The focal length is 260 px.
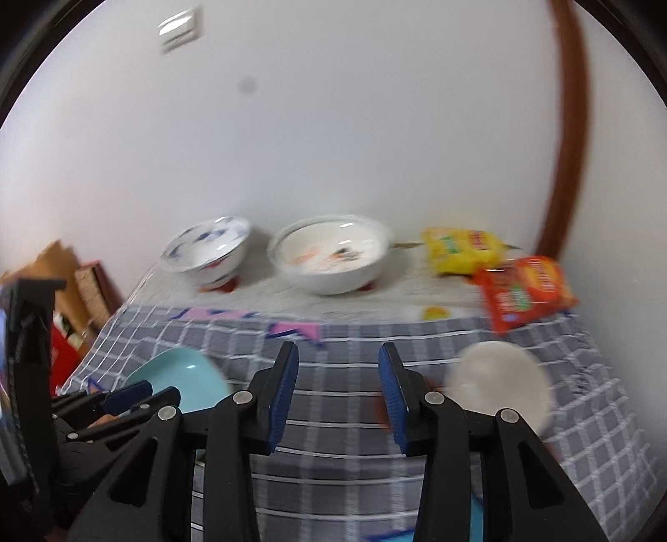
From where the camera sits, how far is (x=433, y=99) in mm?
355

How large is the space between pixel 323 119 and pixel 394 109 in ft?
0.419

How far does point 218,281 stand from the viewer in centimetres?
42.1

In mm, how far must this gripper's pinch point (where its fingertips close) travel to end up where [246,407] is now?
69

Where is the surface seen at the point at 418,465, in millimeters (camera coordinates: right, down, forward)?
(77, 177, 196)

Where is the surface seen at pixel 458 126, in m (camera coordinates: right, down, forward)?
(0.226, -0.298, 0.382)

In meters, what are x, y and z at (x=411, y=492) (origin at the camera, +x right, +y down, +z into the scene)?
(0.069, 0.199, 0.178)

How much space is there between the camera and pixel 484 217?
49.3cm

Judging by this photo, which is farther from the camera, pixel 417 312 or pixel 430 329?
pixel 417 312

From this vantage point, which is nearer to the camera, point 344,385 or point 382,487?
point 382,487

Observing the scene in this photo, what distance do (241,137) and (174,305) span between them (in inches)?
13.17

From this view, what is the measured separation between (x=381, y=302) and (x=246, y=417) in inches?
13.18

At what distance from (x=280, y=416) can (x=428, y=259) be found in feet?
1.427

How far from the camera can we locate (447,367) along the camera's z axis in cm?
29.0

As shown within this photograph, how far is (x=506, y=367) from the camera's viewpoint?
238mm

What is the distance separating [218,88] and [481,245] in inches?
22.69

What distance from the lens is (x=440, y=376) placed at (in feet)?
0.926

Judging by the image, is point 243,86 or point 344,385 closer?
point 344,385

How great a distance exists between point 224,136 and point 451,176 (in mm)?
449

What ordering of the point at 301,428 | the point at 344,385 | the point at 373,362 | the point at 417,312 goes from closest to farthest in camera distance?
the point at 301,428
the point at 344,385
the point at 373,362
the point at 417,312

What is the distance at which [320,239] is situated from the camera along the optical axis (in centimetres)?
48.9

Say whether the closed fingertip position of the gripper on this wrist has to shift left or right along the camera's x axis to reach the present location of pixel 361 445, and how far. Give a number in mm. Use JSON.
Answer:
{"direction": "right", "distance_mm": 21}

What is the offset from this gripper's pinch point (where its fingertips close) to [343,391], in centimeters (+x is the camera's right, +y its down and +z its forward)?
(0.4, 8.7, 14.9)

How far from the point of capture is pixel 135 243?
0.521 m

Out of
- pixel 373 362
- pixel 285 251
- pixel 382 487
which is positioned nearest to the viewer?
pixel 382 487

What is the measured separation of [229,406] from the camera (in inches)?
2.56

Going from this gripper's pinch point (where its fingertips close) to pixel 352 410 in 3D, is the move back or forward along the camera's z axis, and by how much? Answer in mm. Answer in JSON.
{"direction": "forward", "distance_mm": 129}
